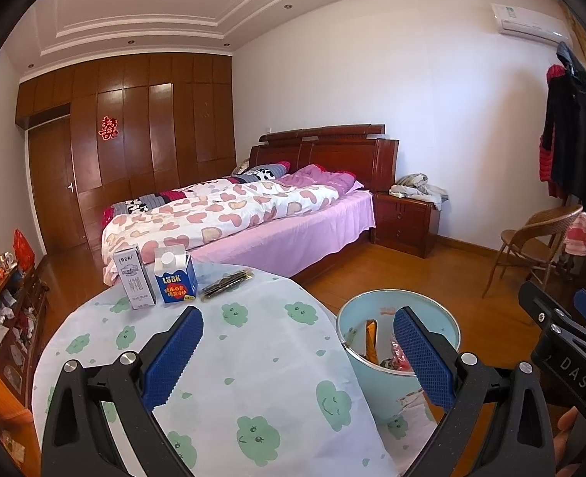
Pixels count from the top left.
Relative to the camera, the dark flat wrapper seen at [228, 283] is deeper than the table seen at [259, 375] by 19.7cm.
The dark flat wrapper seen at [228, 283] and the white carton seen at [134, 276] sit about 20.2cm from each other.
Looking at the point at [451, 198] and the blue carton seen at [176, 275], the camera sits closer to the blue carton seen at [176, 275].
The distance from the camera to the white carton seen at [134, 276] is 39.8cm.
